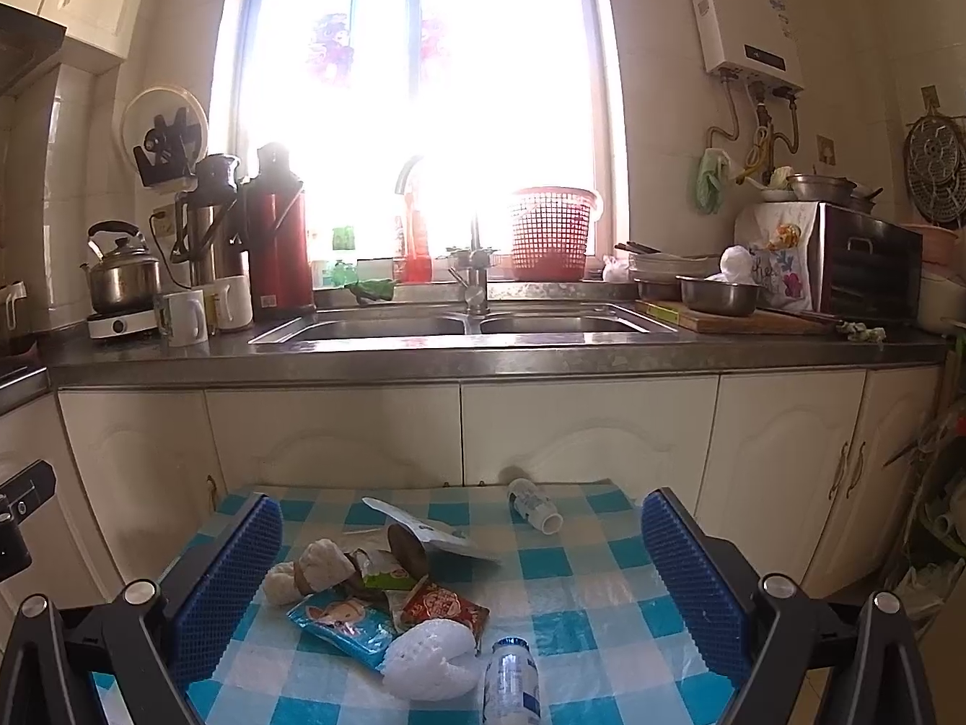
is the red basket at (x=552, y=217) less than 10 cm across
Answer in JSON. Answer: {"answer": false}
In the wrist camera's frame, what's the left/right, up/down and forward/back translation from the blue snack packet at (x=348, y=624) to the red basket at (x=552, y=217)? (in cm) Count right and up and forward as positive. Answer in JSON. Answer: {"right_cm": 31.3, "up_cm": 59.5, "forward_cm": 62.3}
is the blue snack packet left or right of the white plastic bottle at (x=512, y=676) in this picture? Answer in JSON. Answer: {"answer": "left"}
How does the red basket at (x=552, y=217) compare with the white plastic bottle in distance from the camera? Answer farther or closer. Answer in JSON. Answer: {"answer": "farther"}
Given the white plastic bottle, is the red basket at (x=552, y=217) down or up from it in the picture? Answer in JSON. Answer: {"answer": "up"}
